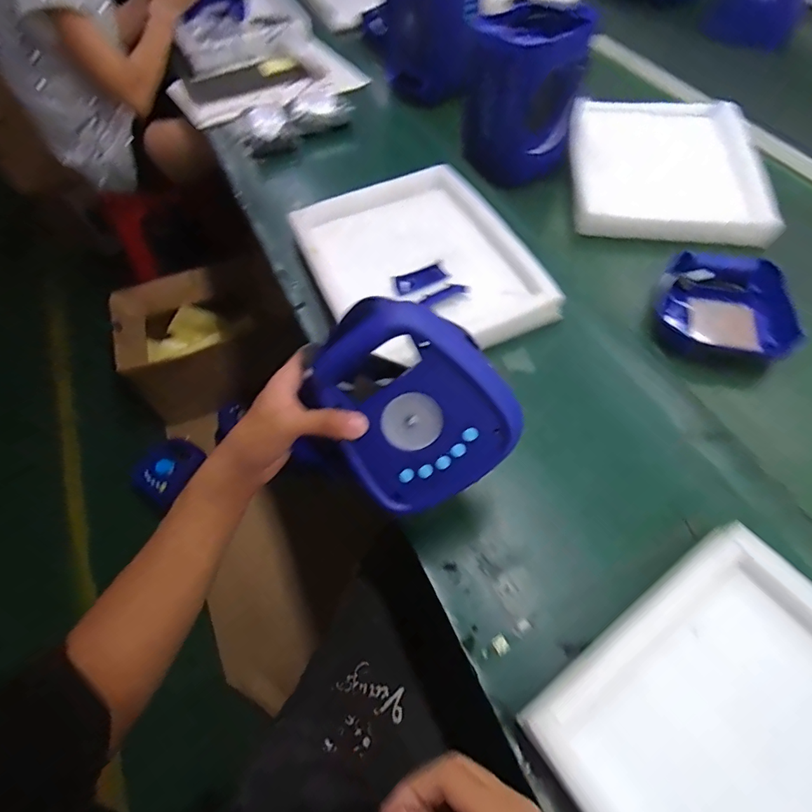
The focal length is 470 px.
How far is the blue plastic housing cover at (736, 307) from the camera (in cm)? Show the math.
Edges: (650, 311), (796, 312)
Actual size ~ 20.2 cm
Apparent size = sqrt((796 - 650)**2 + (312 - 311)**2) = 146 px
Distance = focal length * actual size / apparent size = 470 * 20.2 / 146 = 65.0 cm
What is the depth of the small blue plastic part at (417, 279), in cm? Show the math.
Edges: (394, 288), (445, 270)
Actual size ~ 7.9 cm
Apparent size = sqrt((445 - 394)**2 + (288 - 270)**2) = 54 px
Distance = focal length * actual size / apparent size = 470 * 7.9 / 54 = 68.8 cm
